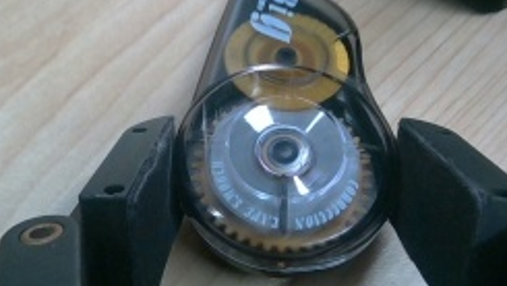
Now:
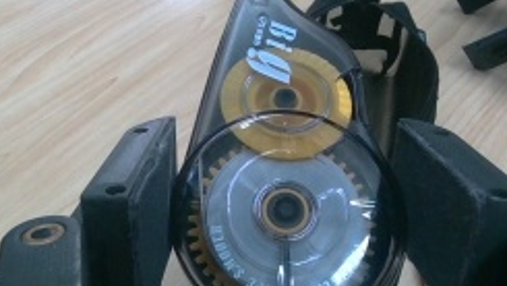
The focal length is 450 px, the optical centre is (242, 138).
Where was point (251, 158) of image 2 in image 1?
moved
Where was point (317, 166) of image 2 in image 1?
moved
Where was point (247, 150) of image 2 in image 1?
moved
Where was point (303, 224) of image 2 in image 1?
moved
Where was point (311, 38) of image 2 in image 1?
moved
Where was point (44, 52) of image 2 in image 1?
out of view
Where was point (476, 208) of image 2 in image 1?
on the gripper
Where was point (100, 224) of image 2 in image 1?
on the gripper
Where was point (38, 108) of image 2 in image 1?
out of view
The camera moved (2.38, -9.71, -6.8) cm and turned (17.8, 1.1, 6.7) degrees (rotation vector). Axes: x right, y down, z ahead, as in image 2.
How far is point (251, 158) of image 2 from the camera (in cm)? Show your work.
Match in image 1: it moved, so can't triangulate
Depth ≈ 9.4 cm
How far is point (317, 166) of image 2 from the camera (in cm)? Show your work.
Match in image 1: it moved, so can't triangulate
Depth ≈ 9.3 cm
